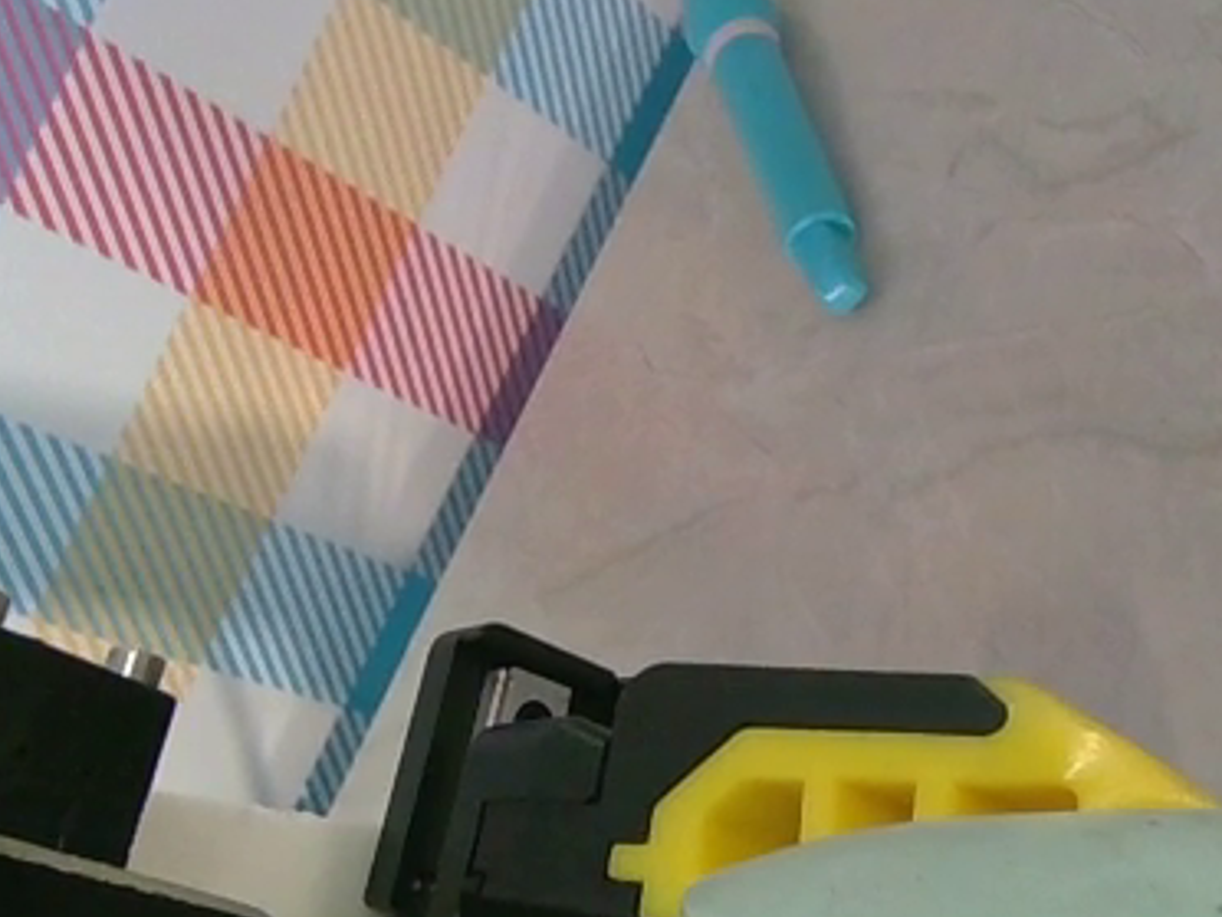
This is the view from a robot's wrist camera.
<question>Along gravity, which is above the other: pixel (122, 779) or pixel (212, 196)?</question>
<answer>pixel (122, 779)</answer>
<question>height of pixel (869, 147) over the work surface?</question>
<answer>0 mm</answer>
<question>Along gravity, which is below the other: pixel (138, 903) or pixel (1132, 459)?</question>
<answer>pixel (1132, 459)</answer>
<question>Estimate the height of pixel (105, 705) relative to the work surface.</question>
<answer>319 mm</answer>
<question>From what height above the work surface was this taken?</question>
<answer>360 mm</answer>
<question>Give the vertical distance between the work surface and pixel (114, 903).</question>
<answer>318 mm</answer>
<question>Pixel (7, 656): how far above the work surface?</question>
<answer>328 mm</answer>
